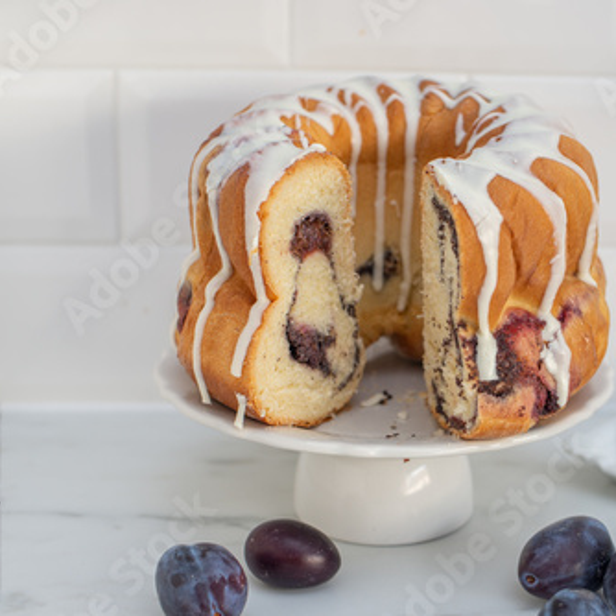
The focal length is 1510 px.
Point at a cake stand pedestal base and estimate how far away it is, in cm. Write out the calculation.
Location: (384, 497)
Endpoints: (296, 495), (473, 498)
Span in pixels = √((473 − 296)² + (498 − 495)²) = 177 px
Actual span ≈ 9.4 cm
Distance from the camera = focal length × actual span / span in pixels = 1510 × 9.4 / 177 = 80.2 cm
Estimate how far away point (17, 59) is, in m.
0.907
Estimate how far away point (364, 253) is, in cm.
87.5
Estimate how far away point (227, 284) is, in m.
0.784
